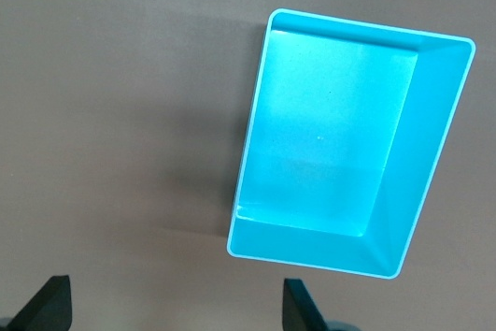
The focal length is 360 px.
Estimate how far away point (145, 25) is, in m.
0.510
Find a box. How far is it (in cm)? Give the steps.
Pixel: (426, 145)
Edge pixels: (249, 128), (436, 163)
Apparent span = sqrt((436 - 249)**2 + (163 - 128)**2) = 190 px
Real span ~ 24.8 cm
Distance = focal length * real span / apparent span = 360 * 24.8 / 190 = 47.0 cm
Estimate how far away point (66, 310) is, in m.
0.147
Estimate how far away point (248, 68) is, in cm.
52.1
